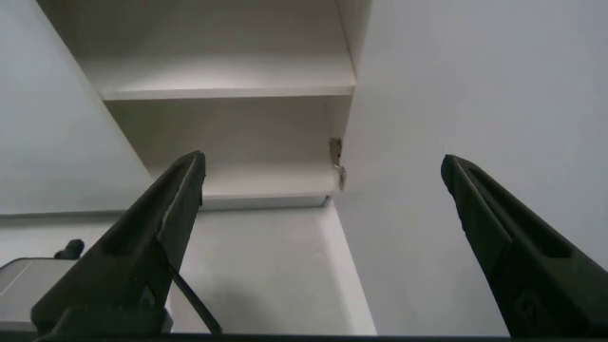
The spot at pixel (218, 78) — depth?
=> 0.447 metres
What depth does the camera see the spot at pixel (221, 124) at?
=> 0.743 metres
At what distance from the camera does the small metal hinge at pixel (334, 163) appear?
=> 0.615 metres
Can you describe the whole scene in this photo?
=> The view looks up into an open white cabinet with empty shelves, with its pale doors swung out to either side. Two dark gripper fingers reach in from the left and right edges. Below the cabinet is a plain light wall, with a grey object with a black knob at the lower left.
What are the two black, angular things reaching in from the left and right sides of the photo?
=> Gripper fingers
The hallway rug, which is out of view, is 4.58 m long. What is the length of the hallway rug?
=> The hallway rug is 4.58 m long.
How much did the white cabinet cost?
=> The photo doesn't show what the cabinet cost, so I can't tell.
